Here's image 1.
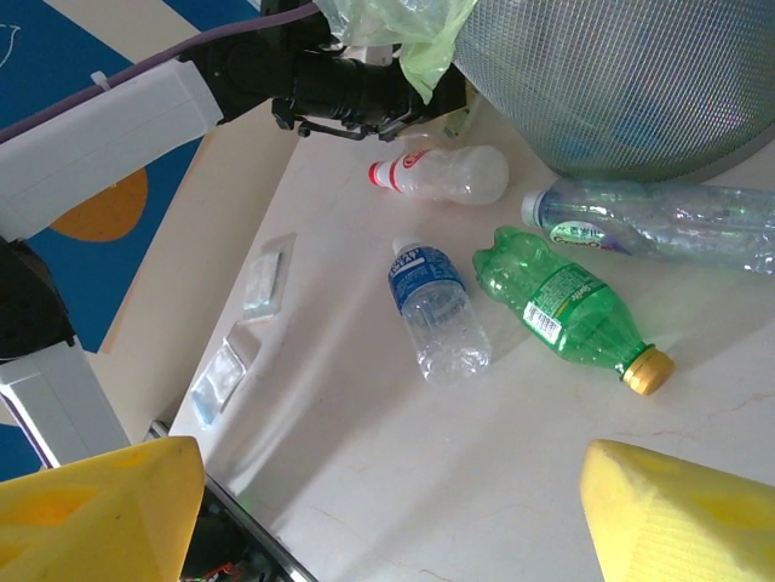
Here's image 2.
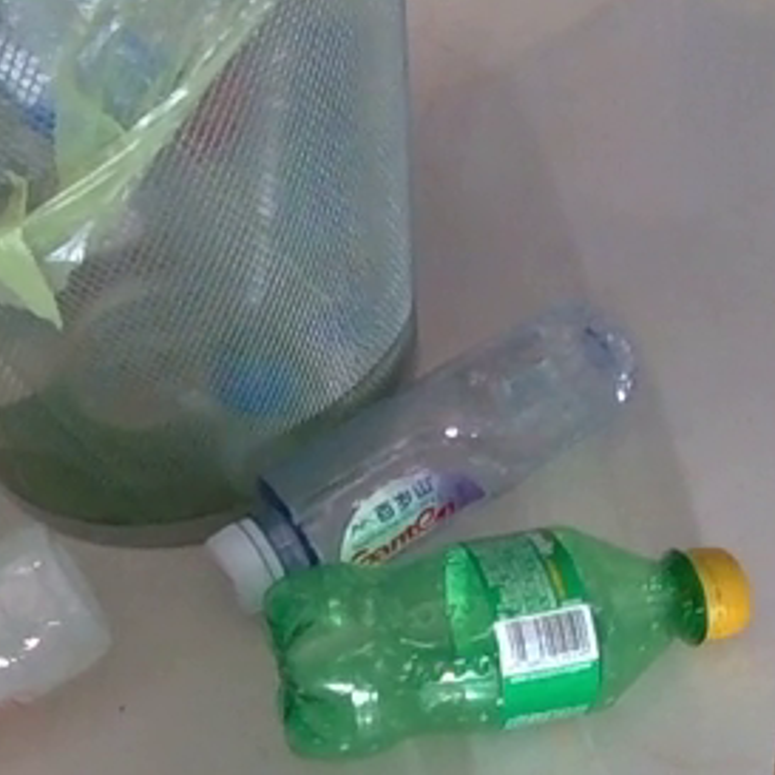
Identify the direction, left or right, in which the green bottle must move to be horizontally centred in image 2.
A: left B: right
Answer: A
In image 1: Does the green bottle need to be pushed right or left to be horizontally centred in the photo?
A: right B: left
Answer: B
